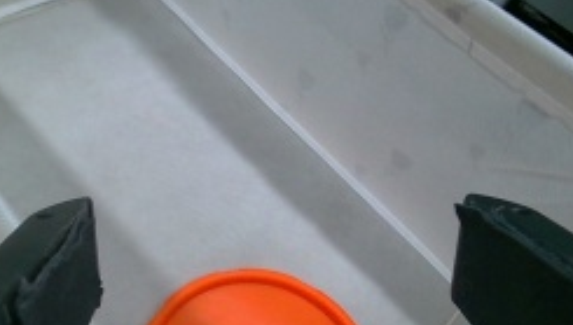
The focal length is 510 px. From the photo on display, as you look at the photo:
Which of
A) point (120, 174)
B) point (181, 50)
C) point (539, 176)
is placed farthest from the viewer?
point (181, 50)

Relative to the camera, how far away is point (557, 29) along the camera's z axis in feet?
6.039

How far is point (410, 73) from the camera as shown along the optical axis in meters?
0.357

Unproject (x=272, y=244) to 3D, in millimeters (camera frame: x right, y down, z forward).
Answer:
(-12, 62, 382)

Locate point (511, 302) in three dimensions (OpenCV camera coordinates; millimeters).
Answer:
(35, 22, 84)

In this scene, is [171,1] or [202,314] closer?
[202,314]

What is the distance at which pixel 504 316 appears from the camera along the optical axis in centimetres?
8.6

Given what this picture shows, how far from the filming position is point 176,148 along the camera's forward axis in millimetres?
408

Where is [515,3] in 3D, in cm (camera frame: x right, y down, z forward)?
(65.8, -45.9, 157.0)

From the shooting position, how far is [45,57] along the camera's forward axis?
0.425 m

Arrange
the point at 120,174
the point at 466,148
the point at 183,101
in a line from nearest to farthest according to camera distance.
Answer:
the point at 466,148 < the point at 120,174 < the point at 183,101

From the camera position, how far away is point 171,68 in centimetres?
45.5

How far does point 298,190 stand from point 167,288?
5.31 inches

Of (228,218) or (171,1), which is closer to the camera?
(228,218)

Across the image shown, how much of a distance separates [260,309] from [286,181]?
0.117 metres

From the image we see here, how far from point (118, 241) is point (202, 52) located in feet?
0.679

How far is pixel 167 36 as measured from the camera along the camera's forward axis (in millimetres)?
476

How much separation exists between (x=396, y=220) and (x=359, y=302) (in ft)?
0.268

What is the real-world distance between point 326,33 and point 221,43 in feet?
0.424

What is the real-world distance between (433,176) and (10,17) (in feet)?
1.259

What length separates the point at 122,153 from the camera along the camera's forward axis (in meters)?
0.392

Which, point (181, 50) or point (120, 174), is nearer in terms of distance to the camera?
point (120, 174)

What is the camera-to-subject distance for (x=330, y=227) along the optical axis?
0.405 m
